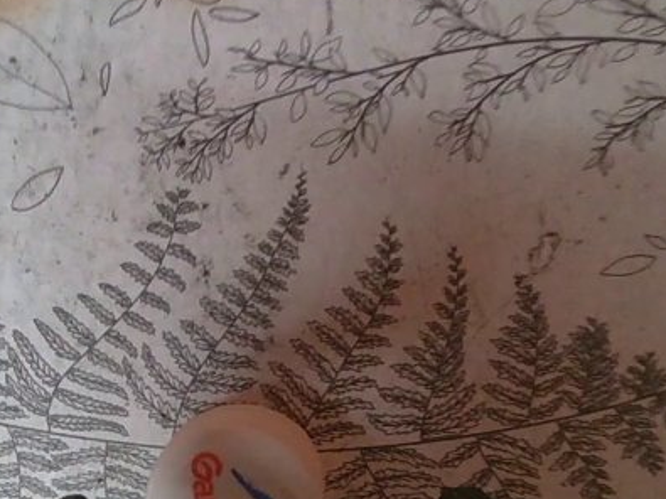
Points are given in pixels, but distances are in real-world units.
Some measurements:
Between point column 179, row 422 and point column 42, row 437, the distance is 0.028 metres.
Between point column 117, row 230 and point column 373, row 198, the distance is 0.048 metres.
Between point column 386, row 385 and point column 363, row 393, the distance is 0.005 metres.
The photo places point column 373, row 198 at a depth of 0.121 metres.
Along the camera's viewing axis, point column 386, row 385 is 0.121 metres out.
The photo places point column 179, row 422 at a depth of 0.121 metres.
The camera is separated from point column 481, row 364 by 0.122 metres.
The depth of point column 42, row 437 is 0.121 metres.
